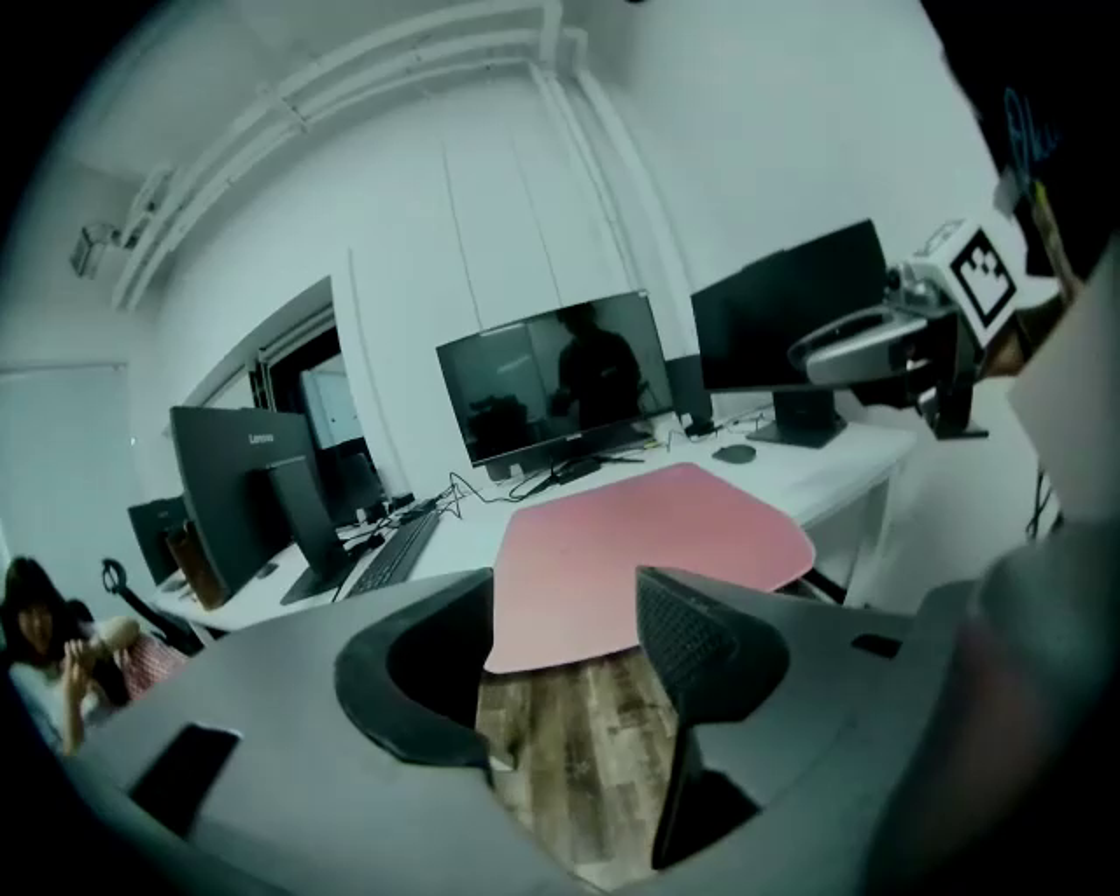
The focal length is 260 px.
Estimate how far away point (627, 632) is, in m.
0.241
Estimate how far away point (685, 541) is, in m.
0.346
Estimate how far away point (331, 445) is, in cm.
115.5
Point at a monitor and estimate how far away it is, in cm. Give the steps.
Pixel: (550, 378)
Endpoints: (451, 405), (661, 349)
Apparent span = √((661 − 451)² + (405 − 349)²) = 217 px
True span ≈ 61.5 cm
Depth = focal length × true span / apparent span = 260 × 61.5 / 217 = 73.7 cm
